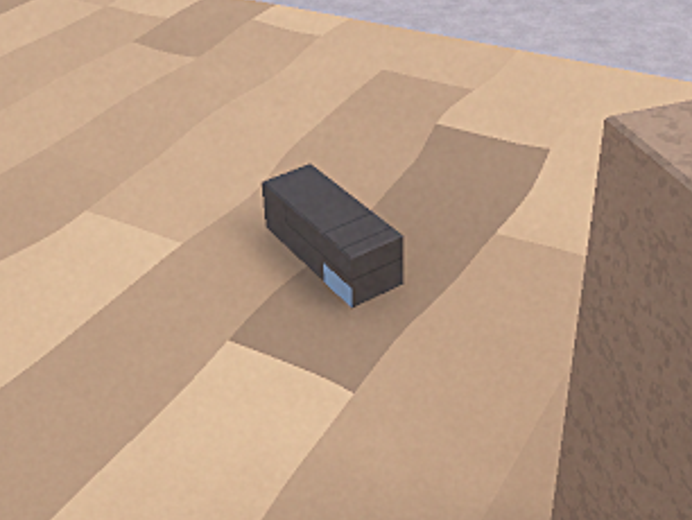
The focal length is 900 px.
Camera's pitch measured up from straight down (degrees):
52
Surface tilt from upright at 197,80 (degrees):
90
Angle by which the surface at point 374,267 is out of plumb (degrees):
0
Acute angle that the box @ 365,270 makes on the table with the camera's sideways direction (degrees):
56
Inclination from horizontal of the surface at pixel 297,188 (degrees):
0
